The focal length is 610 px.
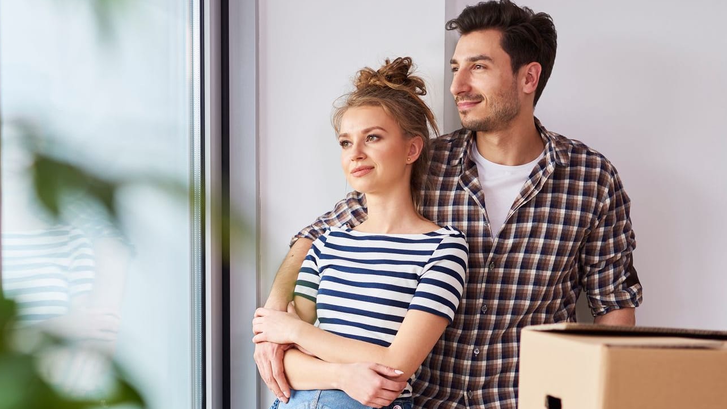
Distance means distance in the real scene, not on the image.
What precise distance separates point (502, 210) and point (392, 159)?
35 cm

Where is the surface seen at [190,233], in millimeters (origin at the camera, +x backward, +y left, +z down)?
(-1495, 421, 72)

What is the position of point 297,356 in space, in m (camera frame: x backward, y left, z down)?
(-1.26, 0.14, 0.31)

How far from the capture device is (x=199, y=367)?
1671 mm

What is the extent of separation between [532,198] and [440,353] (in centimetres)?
44

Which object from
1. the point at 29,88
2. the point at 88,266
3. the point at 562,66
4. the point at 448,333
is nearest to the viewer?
the point at 88,266

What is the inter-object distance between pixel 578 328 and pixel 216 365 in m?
1.29

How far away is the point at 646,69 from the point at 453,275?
931 millimetres

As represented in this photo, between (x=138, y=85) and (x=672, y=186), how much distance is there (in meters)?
1.42

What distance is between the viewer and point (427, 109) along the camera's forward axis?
4.77 feet

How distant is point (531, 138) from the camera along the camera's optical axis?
158 centimetres

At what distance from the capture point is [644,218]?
68.1 inches

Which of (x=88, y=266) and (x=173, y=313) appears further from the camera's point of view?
(x=173, y=313)

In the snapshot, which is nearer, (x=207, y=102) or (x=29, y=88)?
(x=29, y=88)

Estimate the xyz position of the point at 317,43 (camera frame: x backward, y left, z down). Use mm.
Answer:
(-1692, 126, -443)

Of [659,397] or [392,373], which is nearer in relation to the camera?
[659,397]

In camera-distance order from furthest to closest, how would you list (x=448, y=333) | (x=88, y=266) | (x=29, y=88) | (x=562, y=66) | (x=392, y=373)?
(x=562, y=66)
(x=448, y=333)
(x=392, y=373)
(x=29, y=88)
(x=88, y=266)

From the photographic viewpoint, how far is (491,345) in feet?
4.77

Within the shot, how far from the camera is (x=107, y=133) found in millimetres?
395

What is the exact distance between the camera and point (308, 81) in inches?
66.8

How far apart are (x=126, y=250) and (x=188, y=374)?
143 centimetres

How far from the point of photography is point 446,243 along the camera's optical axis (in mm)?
1289

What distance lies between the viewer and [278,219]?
173 centimetres
